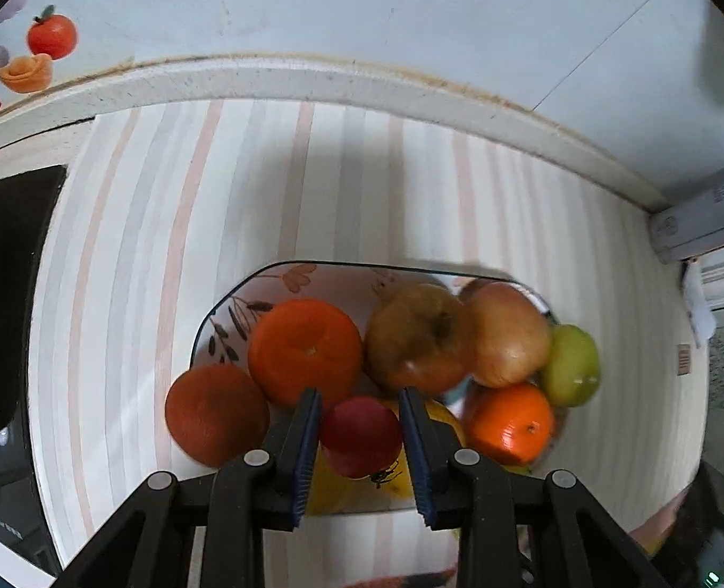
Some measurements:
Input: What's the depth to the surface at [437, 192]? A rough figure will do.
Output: Its depth is about 0.26 m.
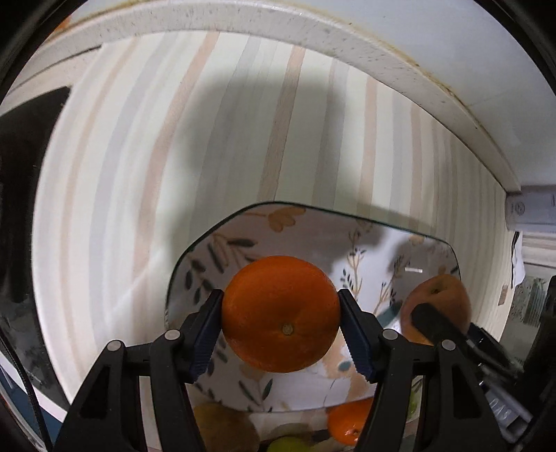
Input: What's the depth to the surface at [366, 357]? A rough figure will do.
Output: Its depth is about 0.07 m.
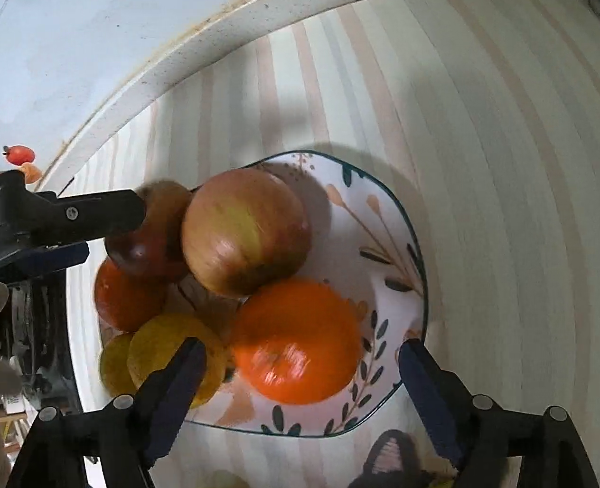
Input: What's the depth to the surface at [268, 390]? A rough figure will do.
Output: Its depth is about 0.12 m.
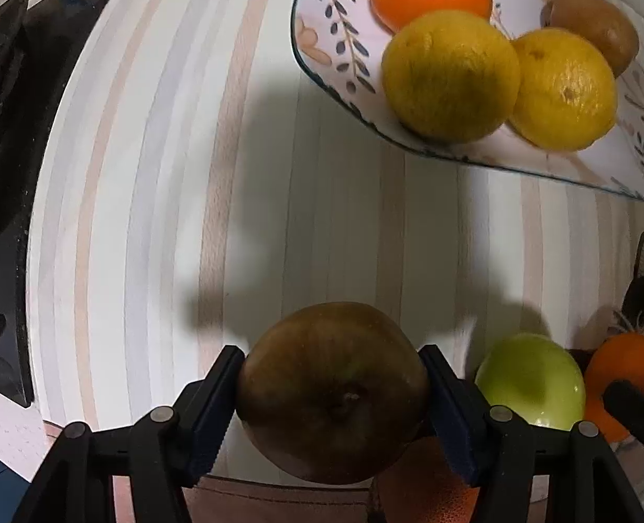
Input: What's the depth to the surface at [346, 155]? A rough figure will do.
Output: Its depth is about 0.15 m.
